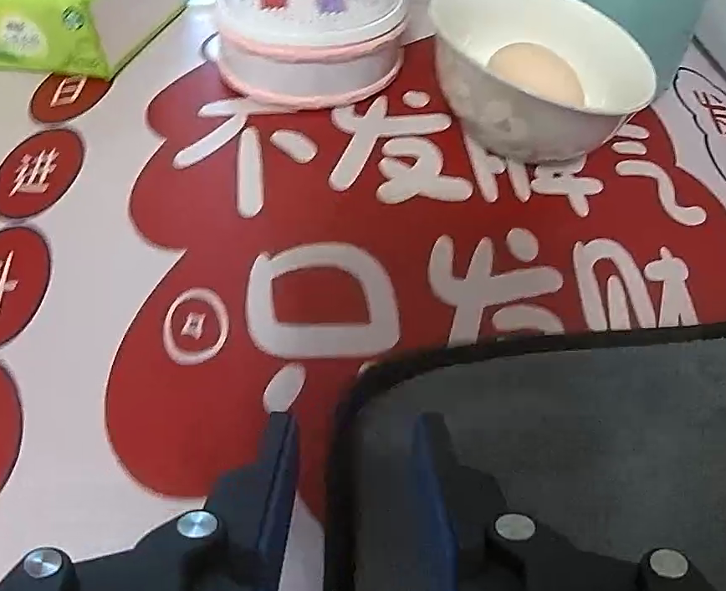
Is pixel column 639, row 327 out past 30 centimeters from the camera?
No.
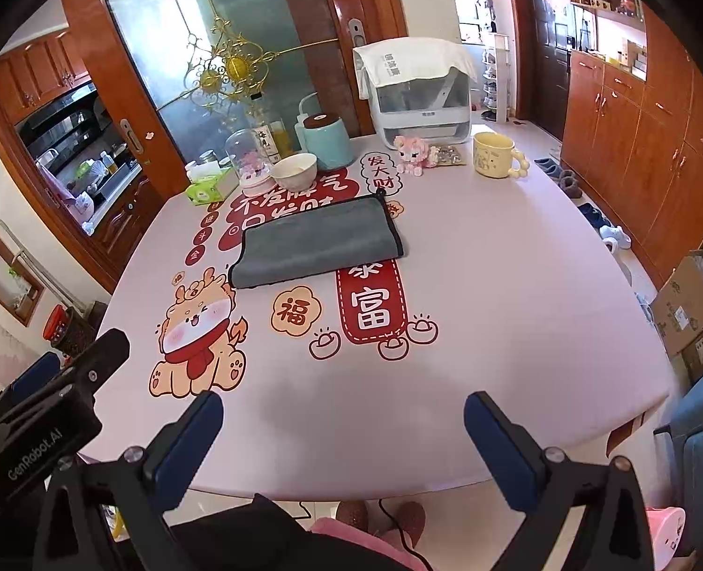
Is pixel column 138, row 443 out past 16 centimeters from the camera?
Yes.
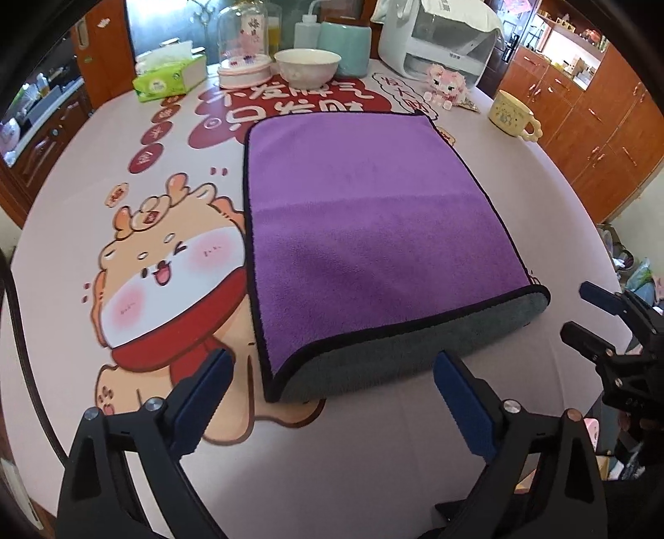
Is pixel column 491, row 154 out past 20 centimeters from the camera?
Yes.
